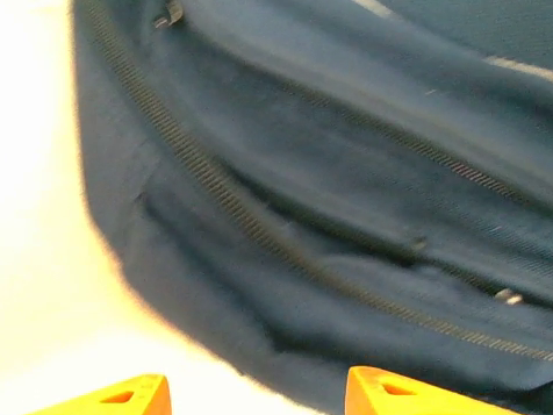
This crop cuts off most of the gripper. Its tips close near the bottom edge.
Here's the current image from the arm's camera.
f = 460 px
Left/right offset of the zip located at [97, 19] with respect to the end effector (mm)? Format: JSON Count right as positive.
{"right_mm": -65}
Left/right offset of the backpack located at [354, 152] with respect to the end effector (mm)? Format: JSON Count right as positive.
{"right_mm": 36}
200 millimetres forward along the gripper axis — would that still leave it short of the zip located at [97, 19]? Format: JSON
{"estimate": false}
How far must you still advance to be level with the backpack (mm)? Format: JSON
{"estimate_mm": 103}
